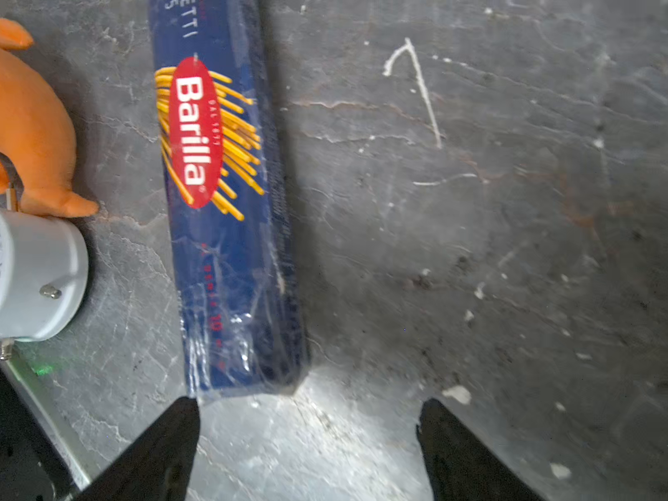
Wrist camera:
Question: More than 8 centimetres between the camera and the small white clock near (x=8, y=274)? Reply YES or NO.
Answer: YES.

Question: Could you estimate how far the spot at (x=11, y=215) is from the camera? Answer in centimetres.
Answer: 16.3 centimetres.

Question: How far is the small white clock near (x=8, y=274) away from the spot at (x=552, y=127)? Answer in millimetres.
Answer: 317 millimetres.

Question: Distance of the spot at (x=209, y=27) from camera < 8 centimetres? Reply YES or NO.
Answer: NO.

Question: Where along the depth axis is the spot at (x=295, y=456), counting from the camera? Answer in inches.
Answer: 6.3 inches.

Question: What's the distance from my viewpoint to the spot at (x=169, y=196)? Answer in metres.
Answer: 0.147 metres.

